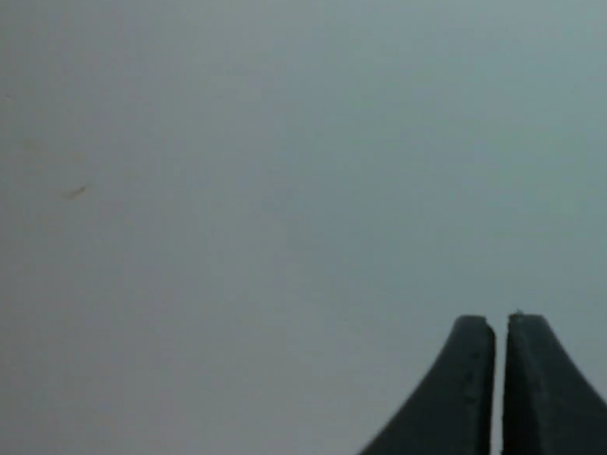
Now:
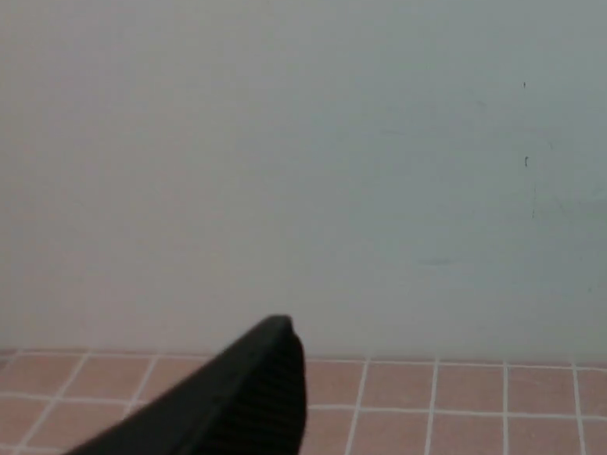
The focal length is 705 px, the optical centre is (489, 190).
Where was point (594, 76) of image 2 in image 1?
[590, 321]
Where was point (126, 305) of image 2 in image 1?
out of view
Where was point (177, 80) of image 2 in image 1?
[302, 300]
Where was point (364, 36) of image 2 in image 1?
[435, 280]
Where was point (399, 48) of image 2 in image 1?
[457, 291]
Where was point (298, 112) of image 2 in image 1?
[380, 330]
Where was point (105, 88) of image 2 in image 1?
[251, 302]
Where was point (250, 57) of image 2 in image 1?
[356, 289]
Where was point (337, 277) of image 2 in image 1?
out of view
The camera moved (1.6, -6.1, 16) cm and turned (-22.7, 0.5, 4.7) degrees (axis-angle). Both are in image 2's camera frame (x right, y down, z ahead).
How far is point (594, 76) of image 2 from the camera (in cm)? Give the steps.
Match in image 1: (590, 321)
Lens distortion: small
With the camera's turn undone = (590, 321) rotated by (22.7, -0.5, -4.7) degrees = (583, 30)
Shift in y = 30 - 76 = -46 px
Pixels from centre = 30 - 190 = -160 px
Depth = (focal length * move down - pixels from centre * move ahead) / shift = (705 * (-6.1) - (-160) * 16) / (-46) = (-4300.5 - (-2560)) / (-46) = -1740.5 / (-46) = 37.8 cm
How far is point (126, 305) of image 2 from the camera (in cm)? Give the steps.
Match in image 1: out of view, so can't triangulate
Depth by eye ~ 45.6 cm
